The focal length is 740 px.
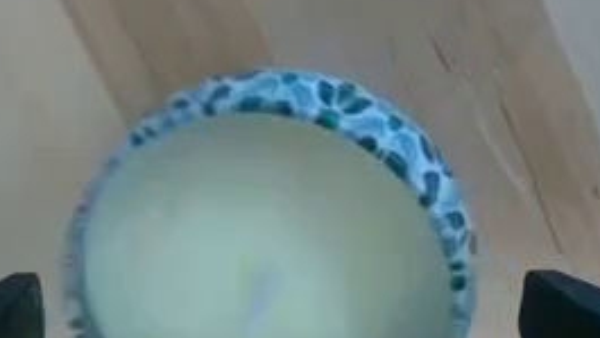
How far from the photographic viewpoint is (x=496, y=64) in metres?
0.12

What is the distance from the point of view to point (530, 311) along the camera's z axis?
11.0 cm

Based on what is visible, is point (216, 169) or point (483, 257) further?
point (483, 257)

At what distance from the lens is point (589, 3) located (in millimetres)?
118

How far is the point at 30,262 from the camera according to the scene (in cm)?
14.6

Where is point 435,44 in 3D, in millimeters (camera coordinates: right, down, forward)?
(22, -20, 123)

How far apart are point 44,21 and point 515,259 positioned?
0.09 metres

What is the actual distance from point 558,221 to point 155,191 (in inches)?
2.61

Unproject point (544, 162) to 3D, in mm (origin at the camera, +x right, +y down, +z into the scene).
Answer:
(39, -1, 124)

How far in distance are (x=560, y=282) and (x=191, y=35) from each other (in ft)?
0.23

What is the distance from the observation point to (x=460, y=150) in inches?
4.97

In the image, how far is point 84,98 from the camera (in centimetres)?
13.6

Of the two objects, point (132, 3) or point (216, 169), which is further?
point (132, 3)

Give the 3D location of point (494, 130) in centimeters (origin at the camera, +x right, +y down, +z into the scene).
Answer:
(3.1, -0.6, 12.4)

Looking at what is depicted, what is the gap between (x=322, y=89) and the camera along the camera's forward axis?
10.3cm

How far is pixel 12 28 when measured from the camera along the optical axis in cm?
13.5

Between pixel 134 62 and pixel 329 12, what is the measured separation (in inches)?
1.42

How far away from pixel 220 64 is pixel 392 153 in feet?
0.14

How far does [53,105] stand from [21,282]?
4.9 centimetres

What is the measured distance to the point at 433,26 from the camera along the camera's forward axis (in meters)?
0.12
